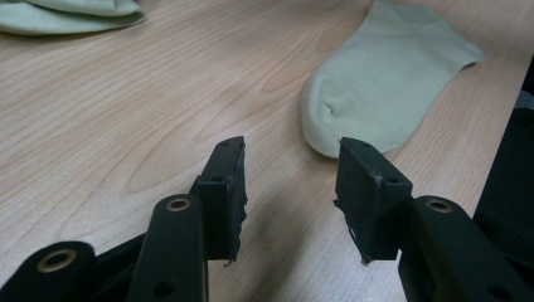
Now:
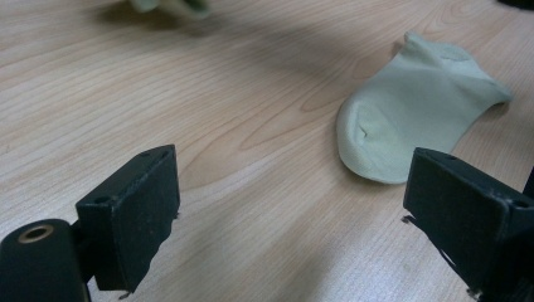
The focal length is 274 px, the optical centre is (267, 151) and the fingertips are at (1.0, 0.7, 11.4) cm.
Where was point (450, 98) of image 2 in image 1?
[419, 63]
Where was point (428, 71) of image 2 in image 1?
[396, 36]
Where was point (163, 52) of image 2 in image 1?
[106, 42]
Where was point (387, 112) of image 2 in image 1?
[353, 84]
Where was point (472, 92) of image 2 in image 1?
[443, 54]
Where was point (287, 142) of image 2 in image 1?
[249, 127]
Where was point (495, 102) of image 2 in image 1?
[466, 63]
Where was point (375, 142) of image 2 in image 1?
[342, 117]
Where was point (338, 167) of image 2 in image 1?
[304, 148]
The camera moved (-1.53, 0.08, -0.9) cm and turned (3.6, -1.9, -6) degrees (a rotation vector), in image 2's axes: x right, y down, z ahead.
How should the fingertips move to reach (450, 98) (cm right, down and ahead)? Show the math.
Match in image 1: (419, 63)
Lens distortion: small
With the camera's turn undone = (419, 63) rotated by (-3.6, 1.9, 6) degrees = (436, 97)
Parallax in x = 436 − 450 = -14 px
Pixels from centre = 436 − 267 = 169 px
Depth = (focal length × move right − pixels from centre × move ahead) ÷ parallax = (274 × (-1.53) − 169 × (-0.9)) ÷ (-14) = (-419.22 − (-152.1)) ÷ (-14) = -267.12 ÷ (-14) = 19.1 cm
Right of the camera = (x − centre x) × depth ÷ focal length = (450 − 267) × 19.1 ÷ 274 = 12.8 cm
Down from the camera = (y − centre y) × depth ÷ focal length = (98 − 151) × 19.1 ÷ 274 = -3.7 cm
Offset = (right, down, depth) − fingertips = (12.8, -3.7, 19.1) − (1.0, 0.7, 11.4) = (11.8, -4.4, 7.7) cm
Between the fingers? no
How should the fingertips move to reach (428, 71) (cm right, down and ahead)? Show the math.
Match in image 1: (396, 36)
Lens distortion: small, but the point shifts too little to triangulate reliably
Estimated depth ≈ 21.6 cm
Right of the camera ≈ 12.9 cm
Down from the camera ≈ -6.4 cm
Offset = (right, down, depth) − fingertips = (12.9, -6.4, 21.6) − (1.0, 0.7, 11.4) = (11.9, -7.1, 10.2) cm
Between the fingers? no
